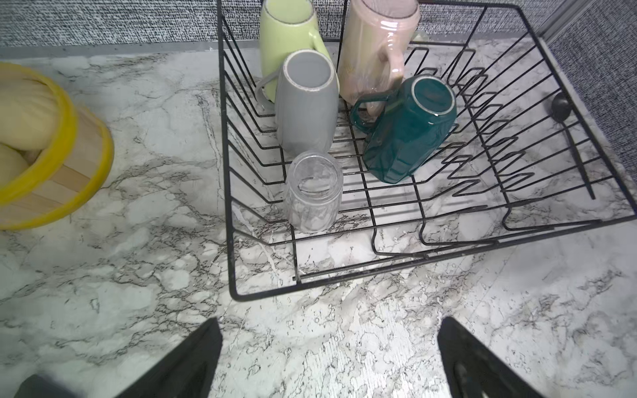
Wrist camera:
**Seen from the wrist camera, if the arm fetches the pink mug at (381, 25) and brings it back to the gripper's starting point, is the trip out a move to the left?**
no

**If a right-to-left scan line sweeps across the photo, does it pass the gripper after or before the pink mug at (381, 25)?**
after

